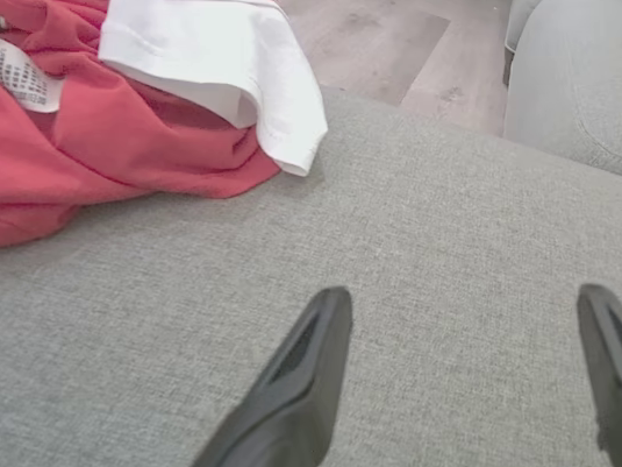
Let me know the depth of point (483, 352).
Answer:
20.9 cm.
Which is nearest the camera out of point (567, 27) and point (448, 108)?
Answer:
Point (567, 27), I think.
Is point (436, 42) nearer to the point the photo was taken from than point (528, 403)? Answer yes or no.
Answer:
No.
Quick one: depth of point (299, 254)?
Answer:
I'd say 24.8 cm.
